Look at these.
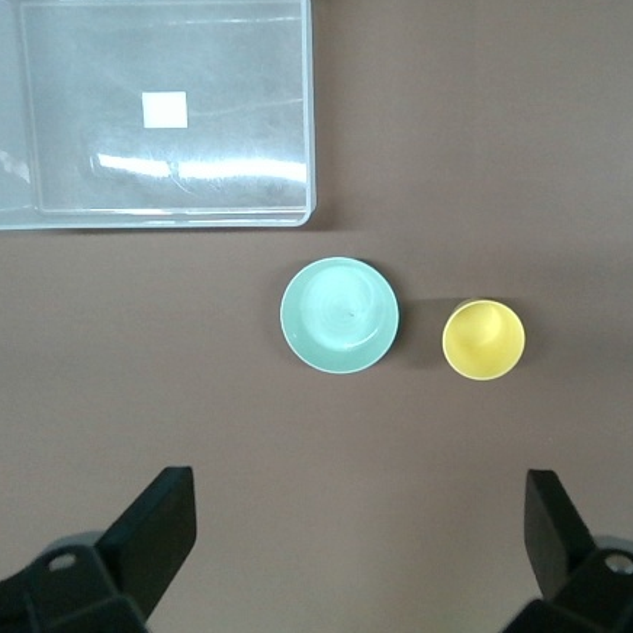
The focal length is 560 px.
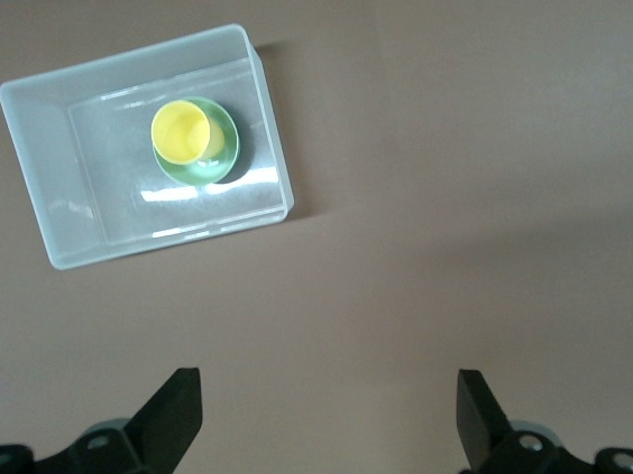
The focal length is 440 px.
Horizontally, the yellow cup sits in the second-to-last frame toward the right.
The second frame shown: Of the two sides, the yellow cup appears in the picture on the left.
